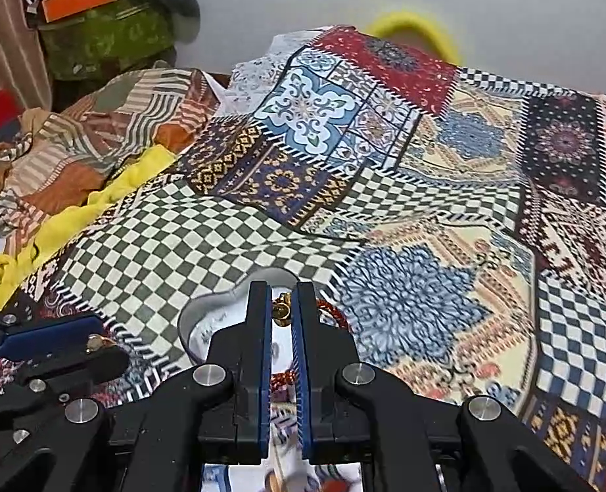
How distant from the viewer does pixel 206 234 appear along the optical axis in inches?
15.02

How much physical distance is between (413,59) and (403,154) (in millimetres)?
274

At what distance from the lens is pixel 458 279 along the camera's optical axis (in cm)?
32.4

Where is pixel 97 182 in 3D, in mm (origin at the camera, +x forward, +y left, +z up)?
(728, 408, 119)

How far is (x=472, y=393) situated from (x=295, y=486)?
0.120 meters

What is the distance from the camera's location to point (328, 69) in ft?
1.850

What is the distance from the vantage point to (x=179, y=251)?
365 millimetres

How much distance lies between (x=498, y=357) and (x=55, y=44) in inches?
69.76

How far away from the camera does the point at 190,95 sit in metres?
0.942

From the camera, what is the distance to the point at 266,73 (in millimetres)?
575

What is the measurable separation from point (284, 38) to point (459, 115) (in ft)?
1.112

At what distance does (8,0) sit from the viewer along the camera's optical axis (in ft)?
3.681

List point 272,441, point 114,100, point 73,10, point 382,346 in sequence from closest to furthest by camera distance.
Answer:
point 272,441 → point 382,346 → point 114,100 → point 73,10

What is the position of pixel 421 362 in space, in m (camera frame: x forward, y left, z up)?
(0.265, -0.082, -0.082)

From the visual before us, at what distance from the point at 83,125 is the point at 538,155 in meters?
0.977

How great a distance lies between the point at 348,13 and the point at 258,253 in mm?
1201

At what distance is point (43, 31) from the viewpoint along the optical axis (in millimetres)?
1247

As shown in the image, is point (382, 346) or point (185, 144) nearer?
point (382, 346)

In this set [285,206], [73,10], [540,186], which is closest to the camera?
[285,206]

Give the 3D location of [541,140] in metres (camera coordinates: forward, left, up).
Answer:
(0.559, -0.390, 0.157)

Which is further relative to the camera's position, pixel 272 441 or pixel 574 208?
pixel 574 208

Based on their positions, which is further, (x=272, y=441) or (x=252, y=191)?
(x=252, y=191)

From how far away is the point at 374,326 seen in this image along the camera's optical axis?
11.88 inches
